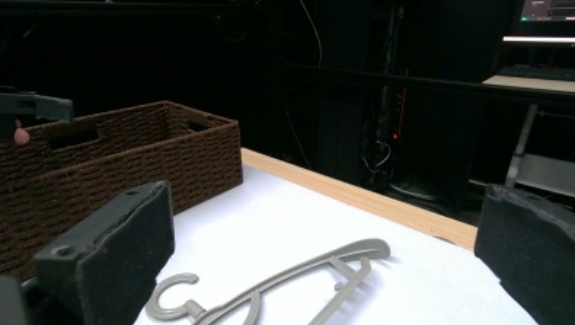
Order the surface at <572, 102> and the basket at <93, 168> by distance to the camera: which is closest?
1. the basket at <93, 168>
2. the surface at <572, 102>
1.
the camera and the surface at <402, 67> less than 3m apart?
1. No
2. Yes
2.
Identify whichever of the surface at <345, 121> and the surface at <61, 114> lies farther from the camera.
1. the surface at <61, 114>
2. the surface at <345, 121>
2.
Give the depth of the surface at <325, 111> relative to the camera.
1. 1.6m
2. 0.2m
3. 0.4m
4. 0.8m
1.
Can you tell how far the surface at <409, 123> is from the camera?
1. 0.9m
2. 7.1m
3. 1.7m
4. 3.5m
3.
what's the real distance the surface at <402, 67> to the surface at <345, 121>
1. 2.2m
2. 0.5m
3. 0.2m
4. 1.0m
2.
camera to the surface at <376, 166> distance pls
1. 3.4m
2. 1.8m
2.
